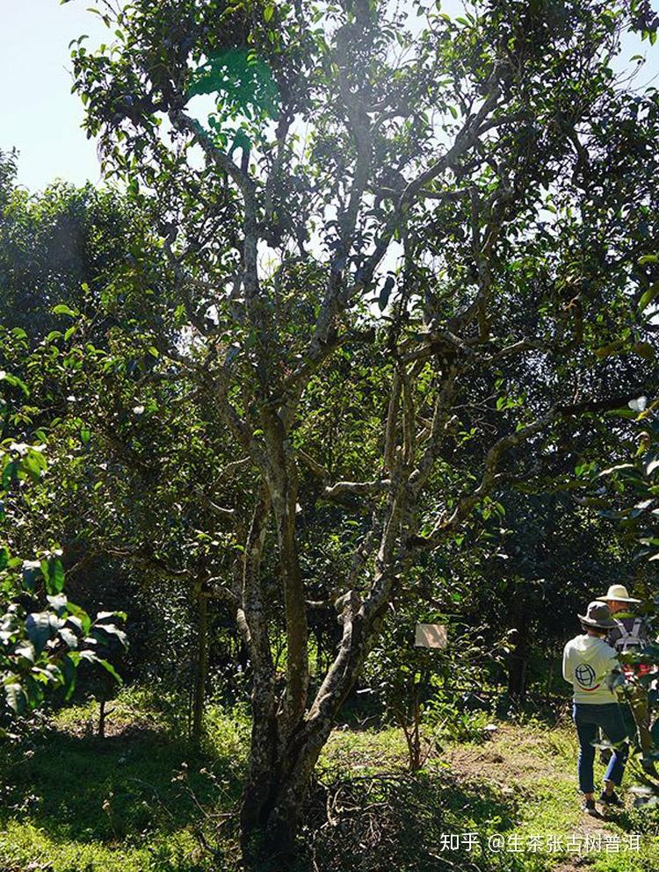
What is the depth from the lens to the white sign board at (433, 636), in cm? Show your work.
Edge pixels: (414, 636), (447, 636)
Real size across the view ≈ 23.0 cm
Size in the image = 447 - 414 = 33 px
Focal length ≈ 820 px
Distance from the camera = focal length · real size / size in the image = 820 · 23.0 / 33 = 571.5 cm
